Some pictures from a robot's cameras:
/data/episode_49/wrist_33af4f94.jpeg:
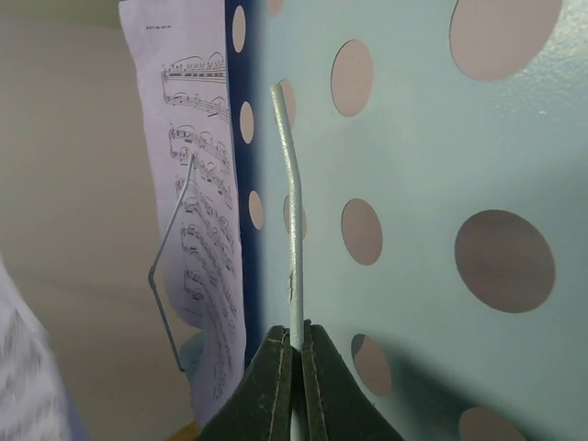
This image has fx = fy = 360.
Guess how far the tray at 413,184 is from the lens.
8.7 cm
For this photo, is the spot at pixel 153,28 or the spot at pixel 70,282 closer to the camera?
the spot at pixel 153,28
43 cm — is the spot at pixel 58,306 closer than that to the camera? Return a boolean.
false
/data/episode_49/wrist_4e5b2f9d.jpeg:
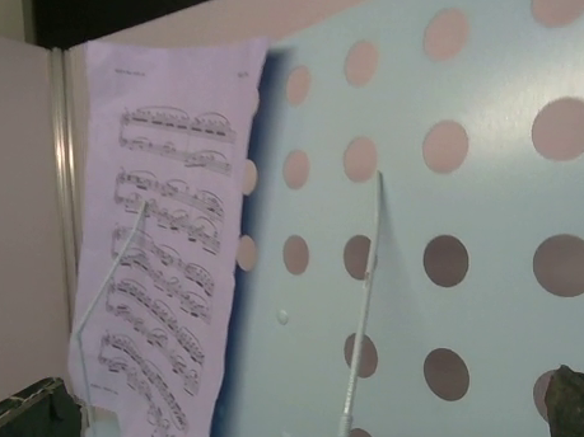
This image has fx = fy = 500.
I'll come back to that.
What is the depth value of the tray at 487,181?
17.0 cm
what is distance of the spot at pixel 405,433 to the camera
19.5 cm
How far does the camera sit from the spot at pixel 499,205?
16.7 cm
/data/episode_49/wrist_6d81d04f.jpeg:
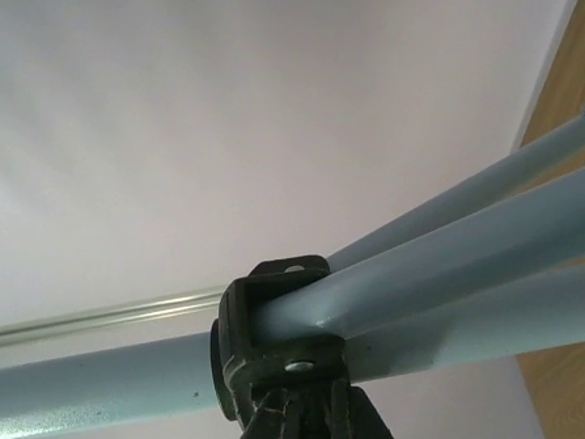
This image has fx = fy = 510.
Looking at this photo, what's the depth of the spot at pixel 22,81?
47.1 cm
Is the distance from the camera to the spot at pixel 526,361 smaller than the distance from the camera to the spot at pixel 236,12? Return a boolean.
false
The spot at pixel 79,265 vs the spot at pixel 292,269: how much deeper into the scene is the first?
65.0 cm
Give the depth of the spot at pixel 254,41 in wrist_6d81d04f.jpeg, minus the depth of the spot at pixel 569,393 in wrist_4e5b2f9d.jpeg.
38.2 cm
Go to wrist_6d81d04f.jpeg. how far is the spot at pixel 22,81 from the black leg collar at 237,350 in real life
46.5 cm
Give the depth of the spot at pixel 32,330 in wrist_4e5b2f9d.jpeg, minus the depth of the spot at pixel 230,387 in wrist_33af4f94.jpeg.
65.5 cm
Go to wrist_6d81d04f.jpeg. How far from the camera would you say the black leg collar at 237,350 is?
9.4 cm
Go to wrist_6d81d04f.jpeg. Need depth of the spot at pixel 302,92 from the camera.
52.6 cm
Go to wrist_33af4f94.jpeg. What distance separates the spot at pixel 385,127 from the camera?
9.3 cm
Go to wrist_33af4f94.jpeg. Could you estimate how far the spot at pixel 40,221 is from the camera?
64.3 cm
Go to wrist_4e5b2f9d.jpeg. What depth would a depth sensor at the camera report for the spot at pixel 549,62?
15.6 cm
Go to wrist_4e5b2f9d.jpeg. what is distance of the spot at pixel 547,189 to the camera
15.4 cm
